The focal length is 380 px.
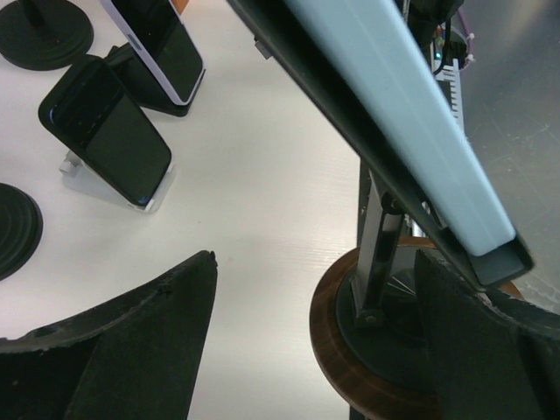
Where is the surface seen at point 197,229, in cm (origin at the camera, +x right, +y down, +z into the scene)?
(-9.2, 2.2, 43.8)

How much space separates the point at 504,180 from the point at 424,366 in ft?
1.46

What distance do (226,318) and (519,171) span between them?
430 millimetres

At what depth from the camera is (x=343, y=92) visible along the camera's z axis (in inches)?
2.50

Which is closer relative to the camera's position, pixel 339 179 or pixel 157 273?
pixel 157 273

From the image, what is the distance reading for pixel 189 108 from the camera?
49.6cm

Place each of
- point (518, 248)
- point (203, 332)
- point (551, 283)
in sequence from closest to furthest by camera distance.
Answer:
1. point (518, 248)
2. point (203, 332)
3. point (551, 283)

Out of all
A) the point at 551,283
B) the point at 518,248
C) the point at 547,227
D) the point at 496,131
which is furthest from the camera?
the point at 496,131

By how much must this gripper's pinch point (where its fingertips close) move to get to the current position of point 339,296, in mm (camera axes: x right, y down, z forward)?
(12, 17, 8)

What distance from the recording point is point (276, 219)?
0.45 m

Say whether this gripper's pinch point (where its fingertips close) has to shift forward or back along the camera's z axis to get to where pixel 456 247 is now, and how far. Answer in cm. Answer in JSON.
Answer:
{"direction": "back", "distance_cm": 6.5}

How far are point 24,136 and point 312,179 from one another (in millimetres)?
339

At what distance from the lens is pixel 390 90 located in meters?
0.06

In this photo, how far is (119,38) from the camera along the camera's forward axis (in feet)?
1.74

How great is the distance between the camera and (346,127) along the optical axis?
0.07 m

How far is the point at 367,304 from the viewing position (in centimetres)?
13.8

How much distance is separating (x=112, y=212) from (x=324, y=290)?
1.128 ft

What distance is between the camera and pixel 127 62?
47.9 cm

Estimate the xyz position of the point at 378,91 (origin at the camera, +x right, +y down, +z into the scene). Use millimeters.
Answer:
(16, -19, 60)

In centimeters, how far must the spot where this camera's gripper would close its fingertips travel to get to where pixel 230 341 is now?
28.1

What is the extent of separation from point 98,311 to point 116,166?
30.6cm

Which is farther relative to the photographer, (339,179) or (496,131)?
(496,131)

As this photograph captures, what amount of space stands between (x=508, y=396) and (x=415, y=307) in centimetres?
7.0

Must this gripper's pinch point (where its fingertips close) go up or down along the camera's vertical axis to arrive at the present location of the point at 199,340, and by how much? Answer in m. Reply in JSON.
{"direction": "down", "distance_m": 0.026}

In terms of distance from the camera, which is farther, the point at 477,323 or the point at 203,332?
the point at 203,332

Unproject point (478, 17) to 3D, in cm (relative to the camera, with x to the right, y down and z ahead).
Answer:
(33.0, -32.0, 59.5)

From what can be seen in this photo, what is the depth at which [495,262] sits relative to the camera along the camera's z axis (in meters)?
0.09
